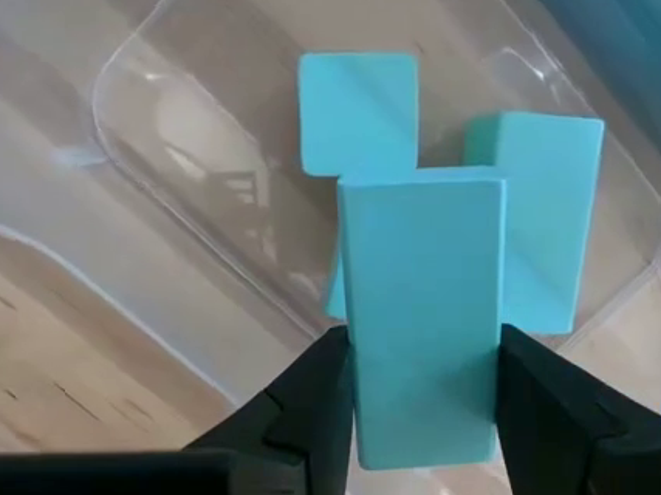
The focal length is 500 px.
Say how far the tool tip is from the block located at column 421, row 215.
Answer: 3.4 cm
